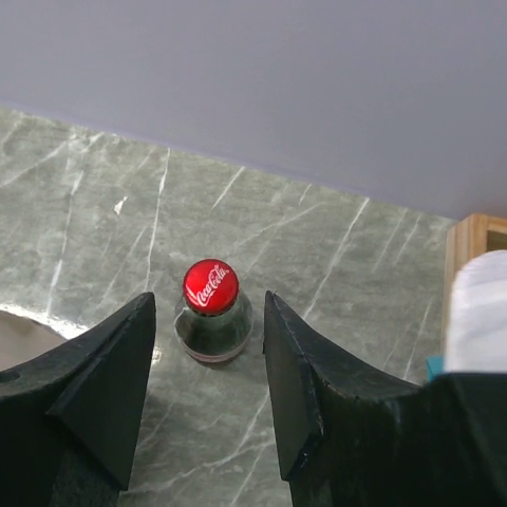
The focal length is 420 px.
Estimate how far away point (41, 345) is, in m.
0.377
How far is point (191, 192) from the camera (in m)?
0.484
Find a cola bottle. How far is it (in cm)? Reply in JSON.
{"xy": [212, 312], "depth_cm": 20.0}
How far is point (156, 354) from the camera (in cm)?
42.7
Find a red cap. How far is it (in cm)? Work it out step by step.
Position in the image: (210, 280)
Edge pixels: (183, 286), (238, 286)
Size in the image = 238 - 183 = 55 px
True size ~ 2.6 cm
Distance from the camera = focal length * true size / size in the image = 420 * 2.6 / 55 = 19.9 cm
